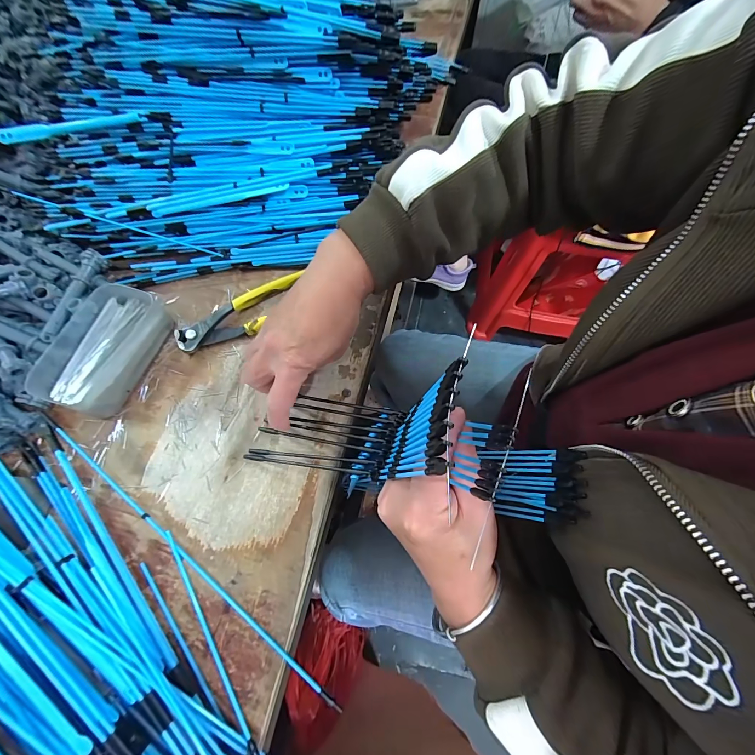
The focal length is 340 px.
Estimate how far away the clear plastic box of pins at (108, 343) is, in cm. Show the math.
Edge pixels: (143, 291), (63, 407)
Actual size ≈ 12.9 cm
Apparent size = √((143 − 63)² + (407 − 291)²) = 141 px
Depth = focal length × actual size / apparent size = 340 × 12.9 / 141 = 31.1 cm
